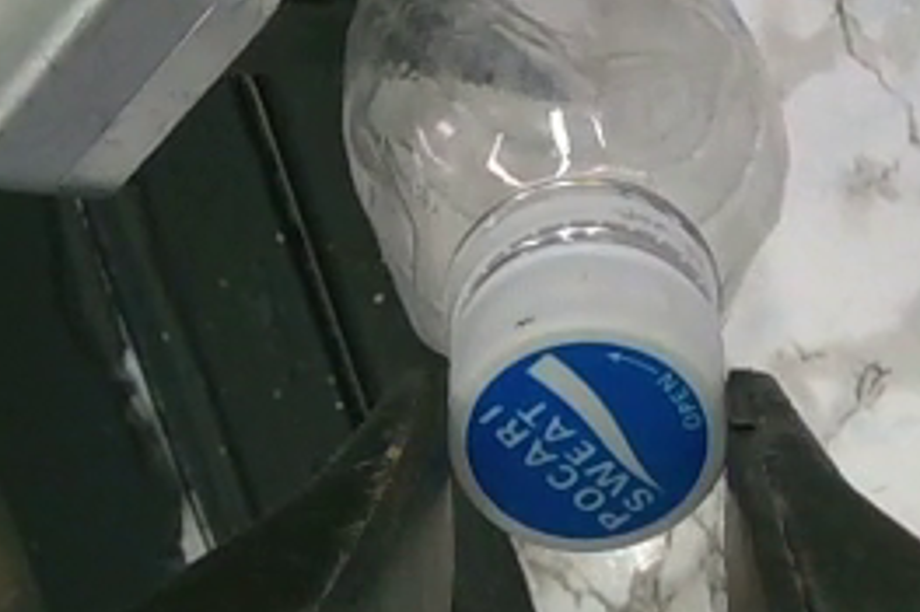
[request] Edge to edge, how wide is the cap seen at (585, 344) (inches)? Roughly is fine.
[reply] Probably around 1 in.
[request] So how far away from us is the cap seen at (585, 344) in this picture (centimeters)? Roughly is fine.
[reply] I'd estimate 13 cm.
